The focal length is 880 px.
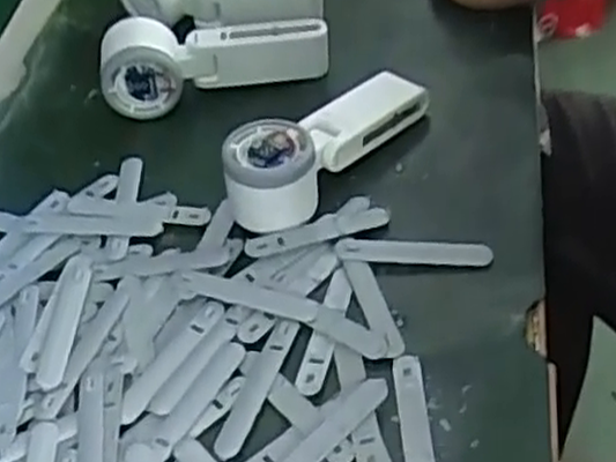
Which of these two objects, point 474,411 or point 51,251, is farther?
point 51,251

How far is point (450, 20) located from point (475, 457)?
1.297 ft

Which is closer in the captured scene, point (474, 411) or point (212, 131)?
point (474, 411)

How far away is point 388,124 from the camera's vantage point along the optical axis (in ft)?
1.997

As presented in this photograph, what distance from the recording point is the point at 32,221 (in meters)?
0.576

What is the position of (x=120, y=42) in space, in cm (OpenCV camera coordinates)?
(-13.4, -13.5, 64.0)

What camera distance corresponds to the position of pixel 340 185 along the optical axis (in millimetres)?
586

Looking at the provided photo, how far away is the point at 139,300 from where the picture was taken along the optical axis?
1.755 feet

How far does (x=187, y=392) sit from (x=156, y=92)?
25.0cm

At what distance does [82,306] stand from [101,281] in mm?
21

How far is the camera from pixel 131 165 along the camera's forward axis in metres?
0.608

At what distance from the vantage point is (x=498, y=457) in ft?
1.493

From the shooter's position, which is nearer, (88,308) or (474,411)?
(474,411)

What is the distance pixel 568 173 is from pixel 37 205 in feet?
1.261

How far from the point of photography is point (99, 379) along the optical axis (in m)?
0.491

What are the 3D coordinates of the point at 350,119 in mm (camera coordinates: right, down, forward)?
(29, -75, 596)

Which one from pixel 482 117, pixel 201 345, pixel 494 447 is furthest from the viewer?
pixel 482 117

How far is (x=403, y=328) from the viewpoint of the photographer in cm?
51.0

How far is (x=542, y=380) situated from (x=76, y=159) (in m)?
0.359

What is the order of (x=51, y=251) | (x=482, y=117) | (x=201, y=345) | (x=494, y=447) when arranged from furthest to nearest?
(x=482, y=117) > (x=51, y=251) > (x=201, y=345) > (x=494, y=447)

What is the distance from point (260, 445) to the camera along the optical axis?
1.524 ft

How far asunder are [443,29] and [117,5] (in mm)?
269

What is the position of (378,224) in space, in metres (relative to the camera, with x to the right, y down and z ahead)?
(0.045, -0.004, 0.564)
